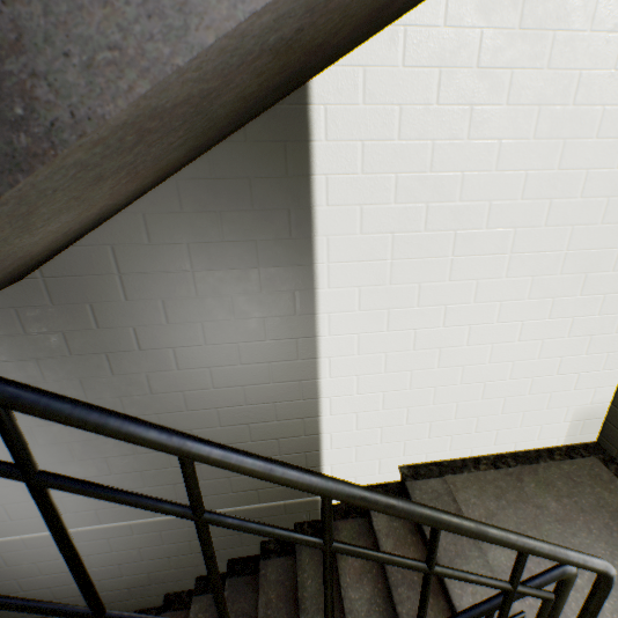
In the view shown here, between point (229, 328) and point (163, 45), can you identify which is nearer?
point (163, 45)

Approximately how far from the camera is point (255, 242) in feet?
7.20

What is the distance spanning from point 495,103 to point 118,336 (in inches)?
101

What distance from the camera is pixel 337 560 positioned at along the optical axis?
2636 millimetres

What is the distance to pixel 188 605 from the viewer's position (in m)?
3.21

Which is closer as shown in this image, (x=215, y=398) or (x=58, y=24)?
(x=58, y=24)

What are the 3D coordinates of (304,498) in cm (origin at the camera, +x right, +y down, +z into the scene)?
(-3, 159, 303)

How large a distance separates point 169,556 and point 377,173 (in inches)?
135

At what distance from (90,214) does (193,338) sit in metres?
1.08

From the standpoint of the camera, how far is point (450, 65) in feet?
6.34

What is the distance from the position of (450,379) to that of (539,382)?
30.2 inches

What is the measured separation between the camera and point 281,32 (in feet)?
2.49

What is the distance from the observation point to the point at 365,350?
2.54m

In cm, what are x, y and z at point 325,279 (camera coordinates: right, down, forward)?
(11, -18, 232)

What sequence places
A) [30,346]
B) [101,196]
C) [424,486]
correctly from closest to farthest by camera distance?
1. [101,196]
2. [30,346]
3. [424,486]

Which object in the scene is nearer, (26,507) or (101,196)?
(101,196)

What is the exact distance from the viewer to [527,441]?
303 cm

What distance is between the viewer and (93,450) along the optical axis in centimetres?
265

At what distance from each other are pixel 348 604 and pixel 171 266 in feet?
8.04

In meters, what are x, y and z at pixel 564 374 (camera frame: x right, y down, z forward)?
(2.02, 0.52, 2.78)

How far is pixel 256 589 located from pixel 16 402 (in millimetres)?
3137

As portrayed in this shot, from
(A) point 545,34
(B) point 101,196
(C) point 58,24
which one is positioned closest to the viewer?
(C) point 58,24

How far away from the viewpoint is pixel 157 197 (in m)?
2.06
